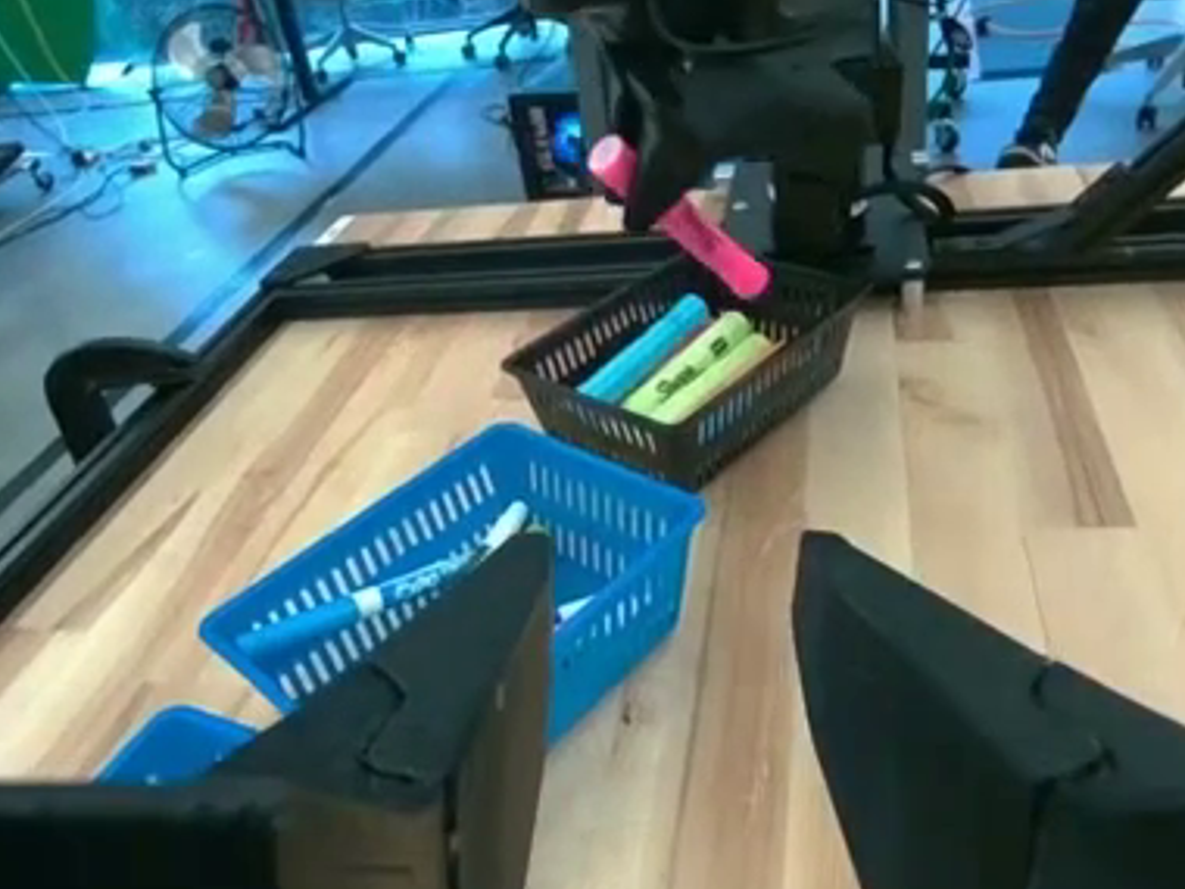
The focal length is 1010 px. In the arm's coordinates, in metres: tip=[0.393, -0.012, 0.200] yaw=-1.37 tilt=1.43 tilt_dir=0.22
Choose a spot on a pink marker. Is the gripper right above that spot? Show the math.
Pink marker: at (687, 232)
Spot straight below the gripper: below the image
Gap right in the image ≈ 0.020 m
Gap up in the image ≈ 0.342 m
Image right, in the arm's axes = (cos(yaw), sin(yaw)) = (cos(-1.37), sin(-1.37)) = (0.199, -0.980)
Image up, in the arm's axes = (-sin(yaw), cos(yaw)) = (0.980, 0.199)
Move = gap right × image right + gap up × image up = 0.020 × (0.199, -0.980) + 0.342 × (0.980, 0.199) = (0.339, 0.048) m
Target = tip + move = (0.393, -0.012) + (0.339, 0.048) = (0.732, 0.036) m
Distance to move = √(0.339² + 0.048²) = 0.342 m
Lined up (within 0.02 m)? 0.342 ≥ 0.02, so no
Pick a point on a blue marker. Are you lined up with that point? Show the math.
Blue marker: at (675, 338)
Spot straight below the gripper: below the image
Gap right in the image ≈ 0.007 m
Gap up in the image ≈ 0.396 m
Image right, in the arm's axes = (cos(yaw), sin(yaw)) = (cos(-1.37), sin(-1.37)) = (0.199, -0.980)
Image up, in the arm's axes = (-sin(yaw), cos(yaw)) = (0.980, 0.199)
Move = gap right × image right + gap up × image up = 0.007 × (0.199, -0.980) + 0.396 × (0.980, 0.199) = (0.389, 0.072) m
Target = tip + move = (0.393, -0.012) + (0.389, 0.072) = (0.782, 0.060) m
Distance to move = √(0.389² + 0.072²) = 0.396 m
Lined up (within 0.02 m)? 0.396 ≥ 0.02, so no
